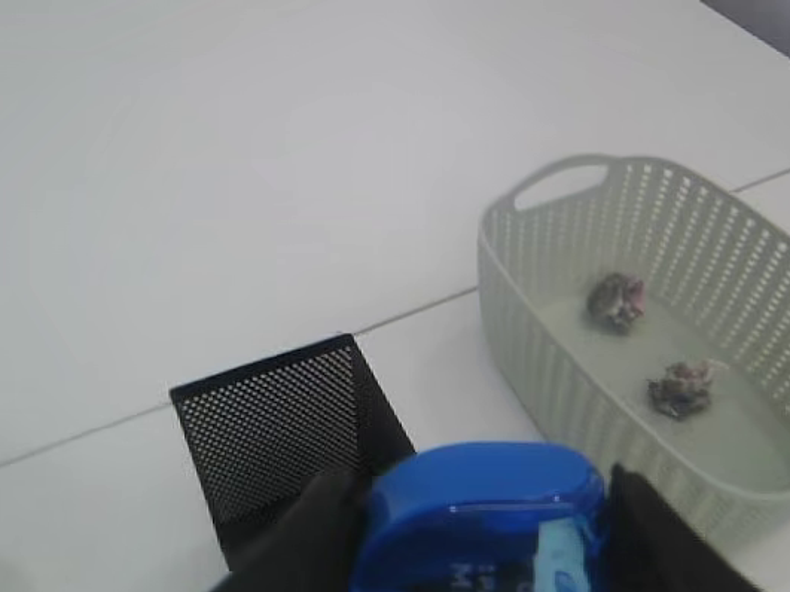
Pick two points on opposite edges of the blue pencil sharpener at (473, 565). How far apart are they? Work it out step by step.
Actual size ~ 3.4 cm
Edge pixels: (354, 565), (597, 565)
Size in pixels = 597 - 354 = 243 px
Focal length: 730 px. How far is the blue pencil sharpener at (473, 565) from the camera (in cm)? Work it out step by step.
Depth = focal length * actual size / size in pixels = 730 * 3.4 / 243 = 10.2 cm
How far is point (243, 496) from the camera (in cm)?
32.7
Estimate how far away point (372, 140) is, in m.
0.577
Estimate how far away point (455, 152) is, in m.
0.577
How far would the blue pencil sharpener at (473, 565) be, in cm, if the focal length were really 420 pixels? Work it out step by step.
Depth = focal length * actual size / size in pixels = 420 * 3.4 / 243 = 5.9 cm
